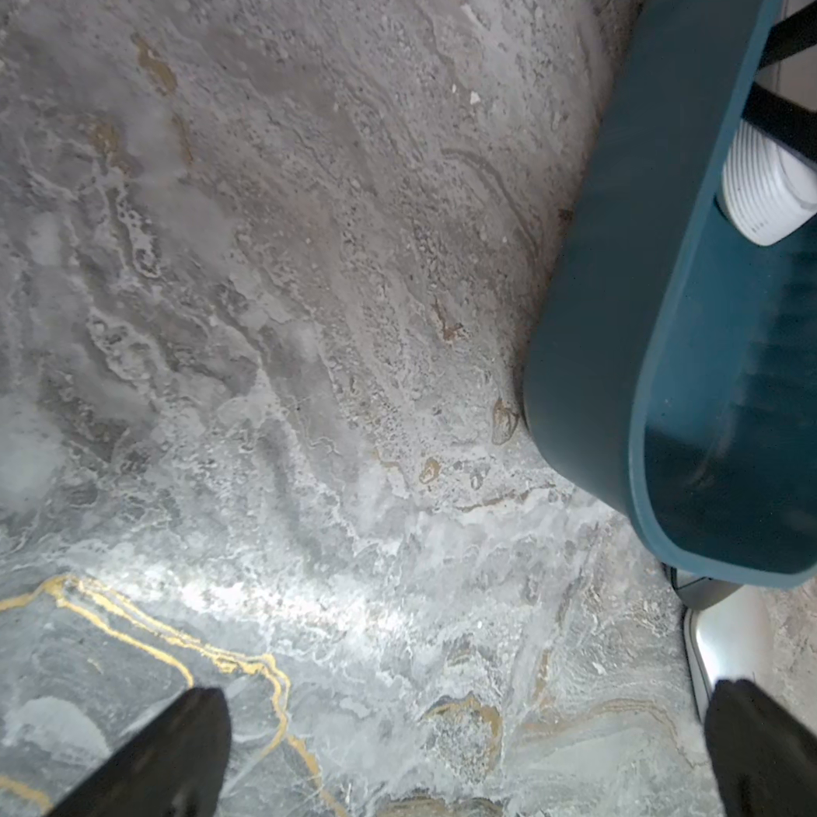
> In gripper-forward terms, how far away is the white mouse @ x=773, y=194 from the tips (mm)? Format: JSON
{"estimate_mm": 141}
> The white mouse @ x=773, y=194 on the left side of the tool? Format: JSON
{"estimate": false}
